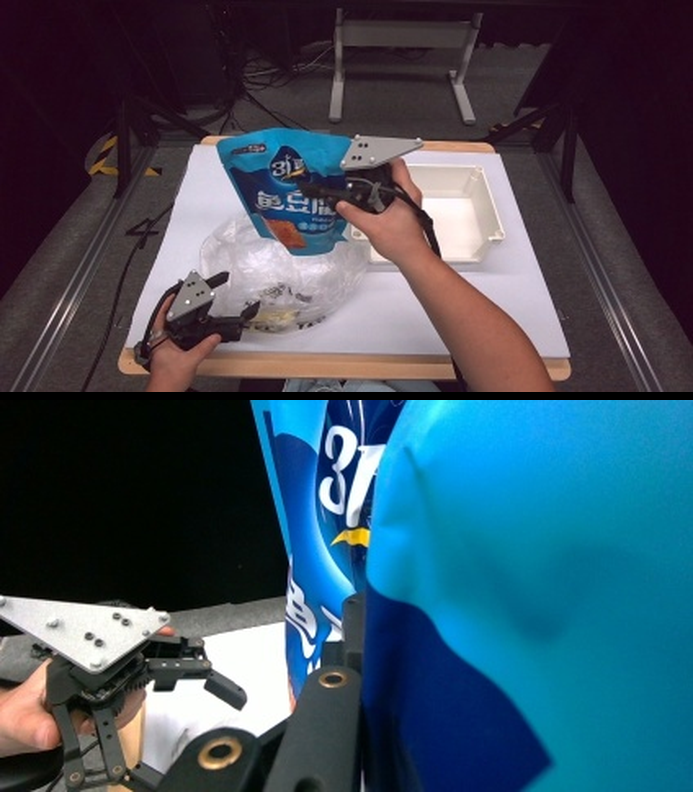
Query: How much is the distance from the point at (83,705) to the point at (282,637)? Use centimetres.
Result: 24.0cm.
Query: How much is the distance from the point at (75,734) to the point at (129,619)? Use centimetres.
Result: 8.3cm.
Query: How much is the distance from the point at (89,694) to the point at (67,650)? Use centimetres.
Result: 4.3cm.
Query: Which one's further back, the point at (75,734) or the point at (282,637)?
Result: The point at (282,637).
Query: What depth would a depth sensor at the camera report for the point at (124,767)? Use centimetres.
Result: 23.2cm.
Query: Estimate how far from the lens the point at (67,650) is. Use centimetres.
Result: 21.6cm.
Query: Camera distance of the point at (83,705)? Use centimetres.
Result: 24.7cm.
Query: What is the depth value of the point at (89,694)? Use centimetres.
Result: 24.1cm.
